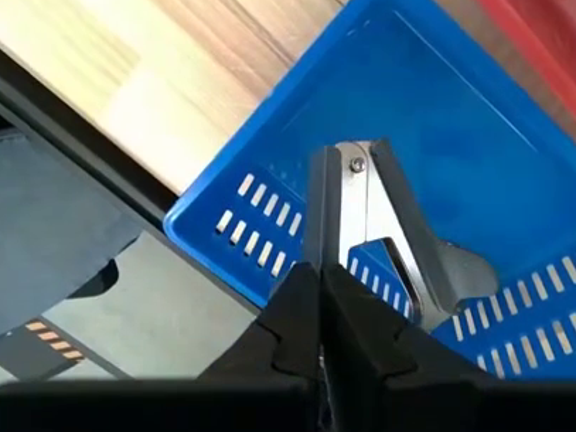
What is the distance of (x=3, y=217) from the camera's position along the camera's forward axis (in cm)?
49.0

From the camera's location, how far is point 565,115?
6.80 inches

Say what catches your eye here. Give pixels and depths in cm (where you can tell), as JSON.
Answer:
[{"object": "blue basket", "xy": [421, 122], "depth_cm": 18.4}, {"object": "stapler remover", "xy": [384, 242]}]

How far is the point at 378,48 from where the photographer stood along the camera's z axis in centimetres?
17.0

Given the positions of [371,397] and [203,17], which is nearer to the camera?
[371,397]

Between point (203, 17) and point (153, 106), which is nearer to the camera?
point (203, 17)

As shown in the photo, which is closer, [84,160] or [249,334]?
[249,334]

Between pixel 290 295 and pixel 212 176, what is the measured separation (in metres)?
0.08

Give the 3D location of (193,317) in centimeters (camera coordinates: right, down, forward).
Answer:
(-33.9, 36.3, 163.8)

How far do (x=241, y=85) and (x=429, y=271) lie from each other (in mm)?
116

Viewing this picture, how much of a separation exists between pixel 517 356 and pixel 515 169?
80 millimetres

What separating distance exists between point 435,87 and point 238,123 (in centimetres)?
8.5

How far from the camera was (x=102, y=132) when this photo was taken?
0.23 m

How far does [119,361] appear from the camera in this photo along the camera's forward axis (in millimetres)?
1929

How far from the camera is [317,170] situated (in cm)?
12.4

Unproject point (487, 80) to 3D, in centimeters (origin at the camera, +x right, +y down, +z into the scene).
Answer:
(5.2, -3.6, 12.1)

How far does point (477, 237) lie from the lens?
8.19 inches

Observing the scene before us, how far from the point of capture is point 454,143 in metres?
0.19
